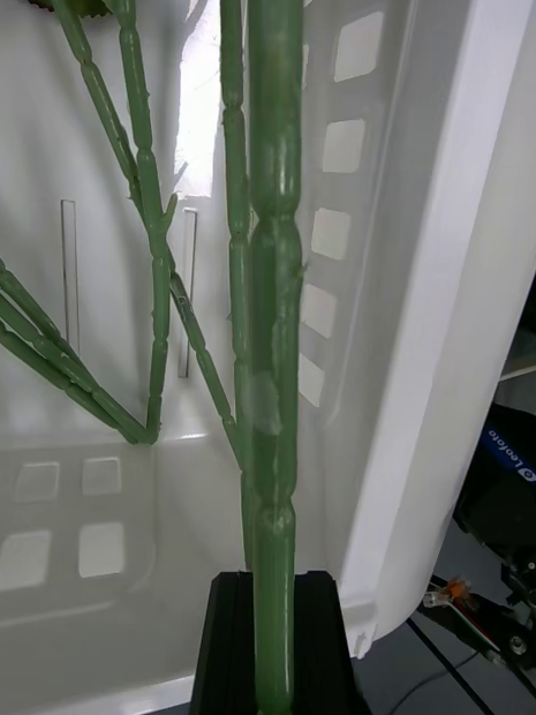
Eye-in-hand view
Q1. Can you tell if the spot at x=522, y=667 is more than 20 cm away from the camera?
A1. yes

Q2. How far is the spot at x=67, y=96 from where the picture was taken in cm?
A2. 15.7 cm

Q3. What's the distance from my viewpoint to the spot at x=344, y=156 in cm?
A3. 13.3 cm

